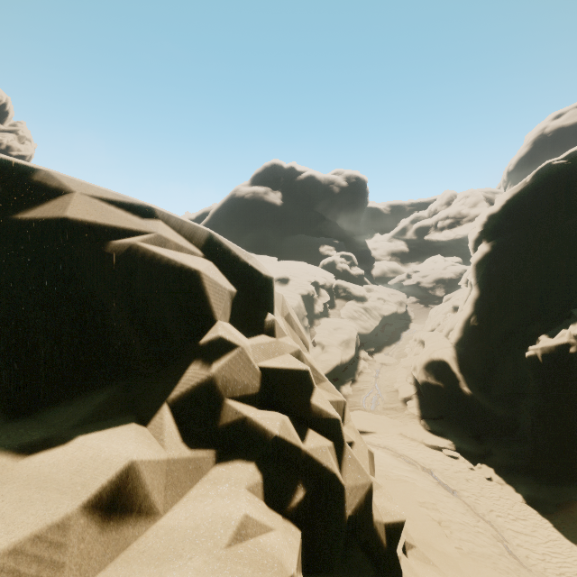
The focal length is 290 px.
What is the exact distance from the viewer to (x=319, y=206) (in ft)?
258

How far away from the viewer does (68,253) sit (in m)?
2.26

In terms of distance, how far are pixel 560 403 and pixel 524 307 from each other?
6.23 metres

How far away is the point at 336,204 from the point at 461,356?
59.6 m

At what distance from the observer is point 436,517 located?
1257cm

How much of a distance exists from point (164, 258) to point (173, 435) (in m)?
1.50

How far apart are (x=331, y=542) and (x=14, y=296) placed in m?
3.09

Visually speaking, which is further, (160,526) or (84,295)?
(84,295)

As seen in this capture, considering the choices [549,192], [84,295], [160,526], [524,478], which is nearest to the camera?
[160,526]

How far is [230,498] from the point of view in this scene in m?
1.87

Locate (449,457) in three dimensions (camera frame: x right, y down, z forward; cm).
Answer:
(1087, 1142, 1948)

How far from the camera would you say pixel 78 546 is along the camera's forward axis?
4.32 feet

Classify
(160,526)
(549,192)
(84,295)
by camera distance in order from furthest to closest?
1. (549,192)
2. (84,295)
3. (160,526)

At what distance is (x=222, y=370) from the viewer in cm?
247

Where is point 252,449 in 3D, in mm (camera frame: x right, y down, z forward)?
(-284, 1282, 2299)

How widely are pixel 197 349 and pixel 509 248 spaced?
25.2m

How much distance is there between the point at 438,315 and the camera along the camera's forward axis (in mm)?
35688

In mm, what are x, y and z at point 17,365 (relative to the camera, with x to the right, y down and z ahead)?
(-1791, 510, 1907)

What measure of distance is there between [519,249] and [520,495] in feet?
49.6

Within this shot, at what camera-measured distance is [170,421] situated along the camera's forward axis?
208cm

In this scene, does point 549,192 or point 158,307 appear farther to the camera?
point 549,192

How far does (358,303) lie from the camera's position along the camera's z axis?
4369 cm

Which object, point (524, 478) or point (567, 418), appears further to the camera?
point (524, 478)
